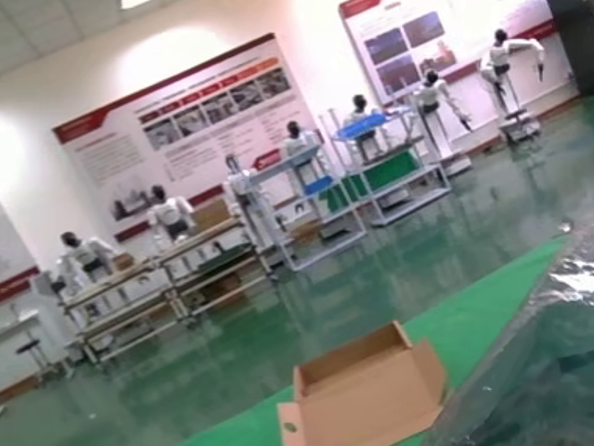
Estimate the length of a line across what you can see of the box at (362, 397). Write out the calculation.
True size ≈ 29.5 cm
Edges: (281, 436), (439, 362)
Apparent size = sqrt((439 - 281)^2 + (436 - 362)^2) = 174 px
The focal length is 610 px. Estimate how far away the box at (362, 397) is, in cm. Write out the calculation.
Distance = focal length * true size / apparent size = 610 * 29.5 / 174 = 103.4 cm
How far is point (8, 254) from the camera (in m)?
7.367
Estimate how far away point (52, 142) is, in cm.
746.6
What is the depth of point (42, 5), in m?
6.226
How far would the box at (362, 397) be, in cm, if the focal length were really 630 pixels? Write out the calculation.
Distance = focal length * true size / apparent size = 630 * 29.5 / 174 = 106.8 cm
